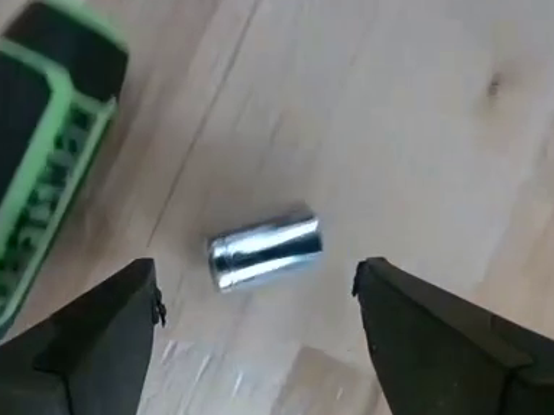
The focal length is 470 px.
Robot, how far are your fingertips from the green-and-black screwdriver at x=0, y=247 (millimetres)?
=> approx. 56 millimetres
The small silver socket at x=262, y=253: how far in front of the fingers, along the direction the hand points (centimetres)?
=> approx. 1.2 centimetres
